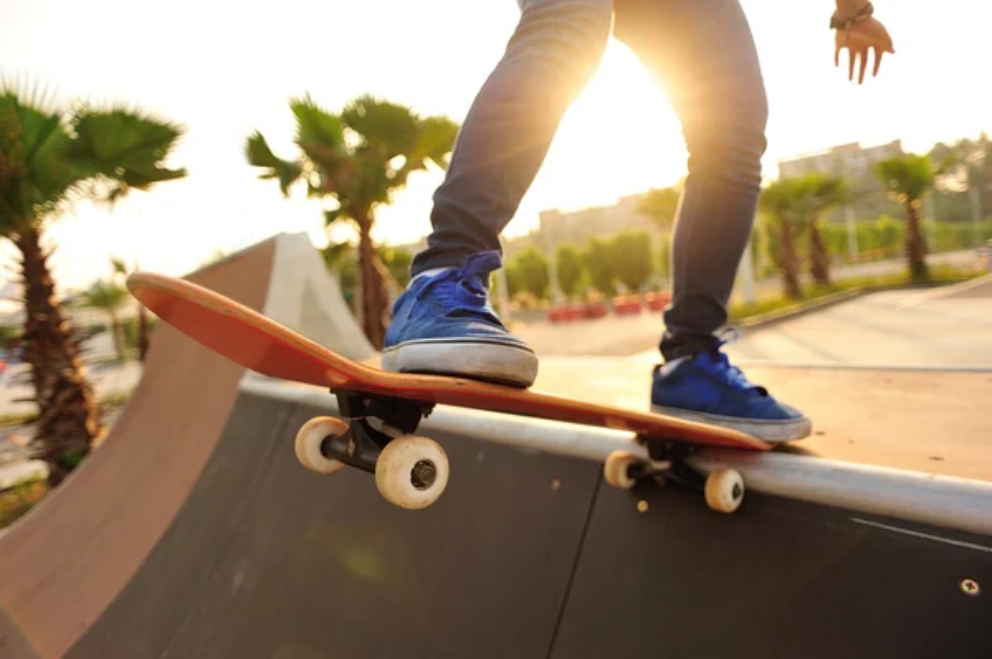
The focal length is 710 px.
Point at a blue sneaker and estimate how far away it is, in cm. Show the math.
Position in the image: (723, 398)
Edges: (653, 372), (810, 431)
Size in pixels = √((810 - 653)² + (431 - 372)²) = 168 px
Real size ≈ 22.1 cm
Depth = focal length · real size / size in pixels = 710 · 22.1 / 168 = 93.4 cm
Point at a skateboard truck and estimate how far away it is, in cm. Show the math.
Position in the image: (377, 446)
Edges: (310, 420), (447, 474)
Size in pixels = √((447 - 310)² + (474 - 420)²) = 147 px
Real size ≈ 16.1 cm
Depth = focal length · real size / size in pixels = 710 · 16.1 / 147 = 77.8 cm
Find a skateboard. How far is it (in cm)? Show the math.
Position in the image: (415, 397)
Edges: (133, 293), (743, 491)
Size in pixels = √((743 - 133)² + (491 - 293)²) = 641 px
Real size ≈ 68.3 cm
Depth = focal length · real size / size in pixels = 710 · 68.3 / 641 = 75.7 cm
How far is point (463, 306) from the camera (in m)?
0.797
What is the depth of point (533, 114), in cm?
81.5
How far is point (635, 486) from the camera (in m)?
0.920
